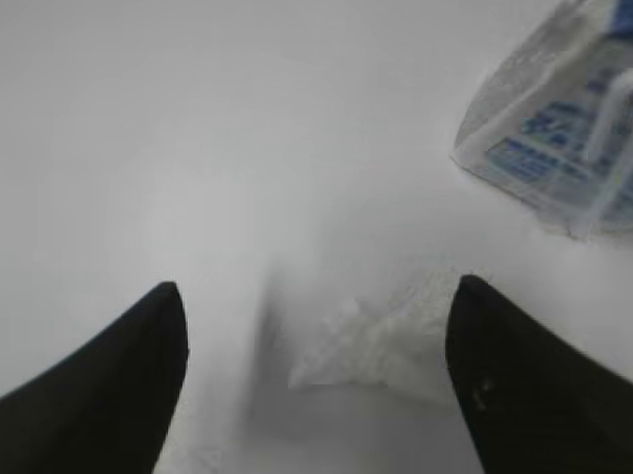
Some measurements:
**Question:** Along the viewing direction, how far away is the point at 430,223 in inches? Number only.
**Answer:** 7.8

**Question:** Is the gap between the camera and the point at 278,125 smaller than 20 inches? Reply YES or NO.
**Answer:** YES

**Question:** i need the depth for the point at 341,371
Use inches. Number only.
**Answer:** 7.6

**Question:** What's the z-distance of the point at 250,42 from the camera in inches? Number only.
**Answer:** 8.0

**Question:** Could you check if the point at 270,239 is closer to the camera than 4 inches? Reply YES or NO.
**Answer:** NO

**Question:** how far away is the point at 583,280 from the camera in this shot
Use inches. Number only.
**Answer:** 7.7

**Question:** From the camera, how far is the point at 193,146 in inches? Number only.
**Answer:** 7.9

